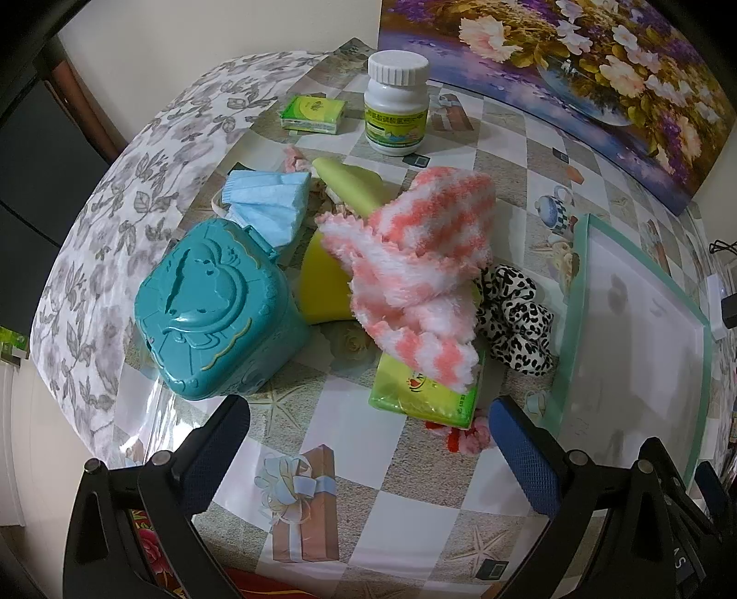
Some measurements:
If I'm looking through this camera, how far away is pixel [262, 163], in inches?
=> 9
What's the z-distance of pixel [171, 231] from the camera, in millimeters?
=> 227
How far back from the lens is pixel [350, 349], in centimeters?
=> 19
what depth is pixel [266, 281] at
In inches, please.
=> 5
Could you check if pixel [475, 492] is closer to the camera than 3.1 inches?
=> No
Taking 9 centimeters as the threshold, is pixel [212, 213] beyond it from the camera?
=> Yes
